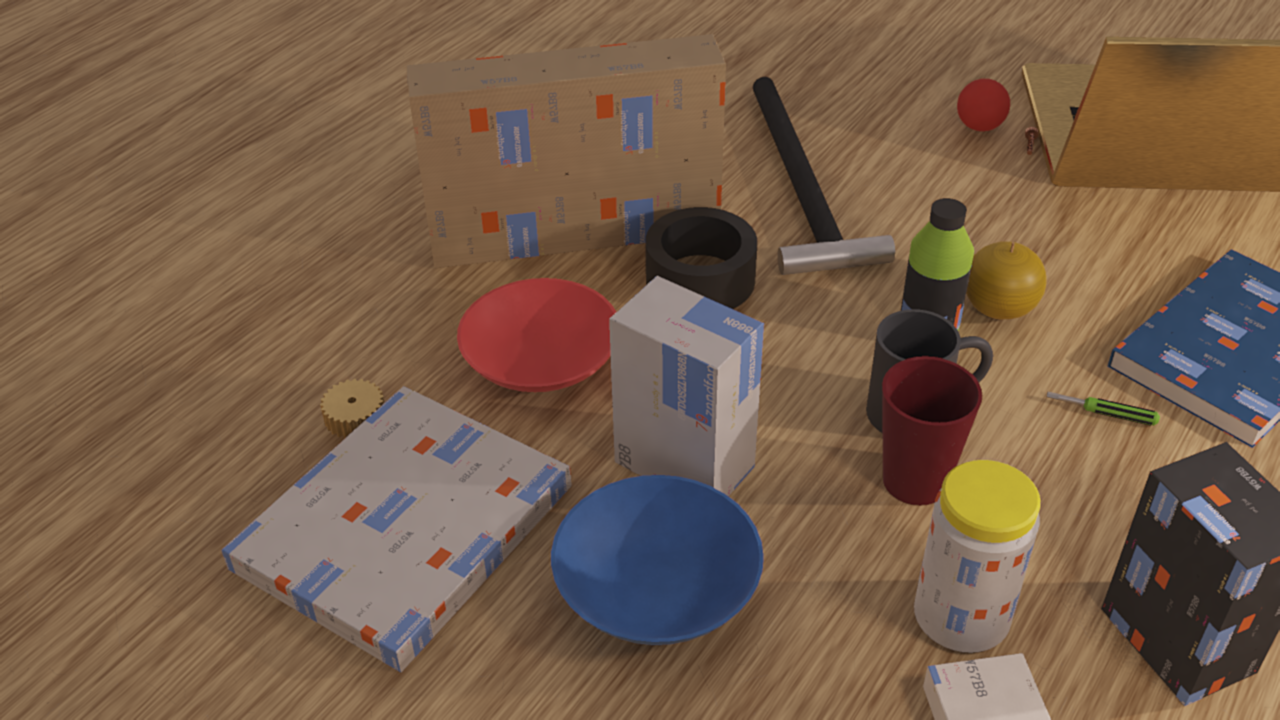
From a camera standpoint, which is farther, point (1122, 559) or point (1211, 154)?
point (1211, 154)

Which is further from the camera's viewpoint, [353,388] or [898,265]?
[898,265]

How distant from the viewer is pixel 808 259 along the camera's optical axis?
1304mm

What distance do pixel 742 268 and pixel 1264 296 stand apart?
0.481m

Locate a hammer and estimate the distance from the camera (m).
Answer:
[813, 202], 1.365 m

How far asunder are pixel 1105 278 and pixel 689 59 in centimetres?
45.2

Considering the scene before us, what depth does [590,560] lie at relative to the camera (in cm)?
104.9

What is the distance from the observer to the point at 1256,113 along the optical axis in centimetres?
130.3

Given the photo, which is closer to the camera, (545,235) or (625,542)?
(625,542)

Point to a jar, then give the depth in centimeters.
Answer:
[976,555], 91.9 centimeters

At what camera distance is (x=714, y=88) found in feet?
4.106

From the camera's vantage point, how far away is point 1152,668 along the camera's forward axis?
0.985 m

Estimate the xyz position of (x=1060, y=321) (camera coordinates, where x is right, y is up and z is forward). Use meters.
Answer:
(0.390, 0.036, 1.265)

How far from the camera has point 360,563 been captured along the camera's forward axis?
1.035 metres

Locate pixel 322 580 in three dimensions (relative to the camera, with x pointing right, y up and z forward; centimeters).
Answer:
(-23.8, -16.5, 102.3)

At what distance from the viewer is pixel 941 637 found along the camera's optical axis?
0.991m

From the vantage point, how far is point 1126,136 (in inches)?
52.89

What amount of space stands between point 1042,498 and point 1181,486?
20.2 cm

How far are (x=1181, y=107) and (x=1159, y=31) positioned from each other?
39.9cm
